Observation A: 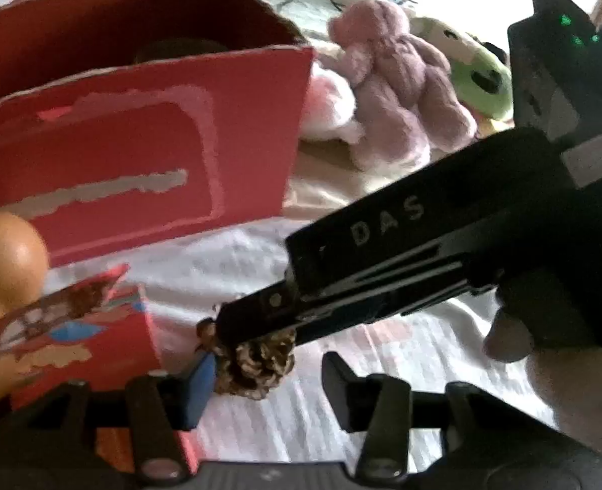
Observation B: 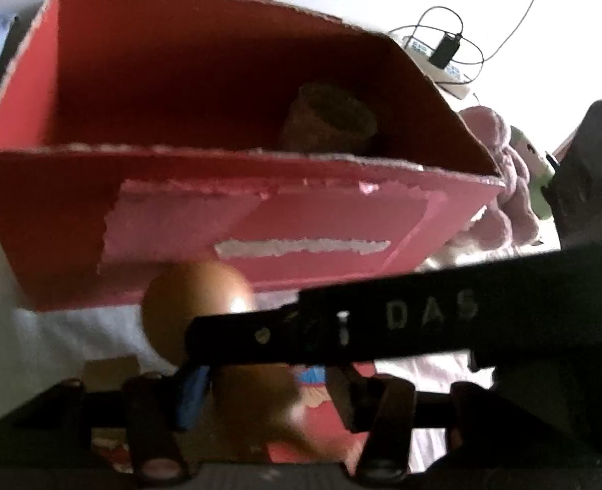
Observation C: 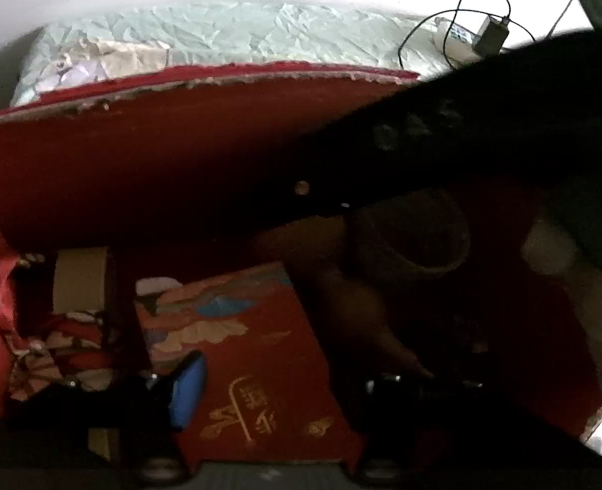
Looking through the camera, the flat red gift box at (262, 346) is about 16.8 centimetres away.
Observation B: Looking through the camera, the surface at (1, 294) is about 17.9 centimetres away.
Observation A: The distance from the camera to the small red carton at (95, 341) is 14.6 centimetres.
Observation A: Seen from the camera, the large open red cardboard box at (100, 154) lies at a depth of 16.0 centimetres.
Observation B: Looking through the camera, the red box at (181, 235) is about 16.7 centimetres away.
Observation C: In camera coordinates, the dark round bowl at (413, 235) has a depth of 24.7 centimetres.
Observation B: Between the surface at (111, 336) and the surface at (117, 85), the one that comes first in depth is the surface at (111, 336).
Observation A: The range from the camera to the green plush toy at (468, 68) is 28.0 centimetres.
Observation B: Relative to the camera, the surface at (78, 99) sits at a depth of 26.2 centimetres.
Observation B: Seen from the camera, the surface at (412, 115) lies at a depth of 29.8 centimetres.
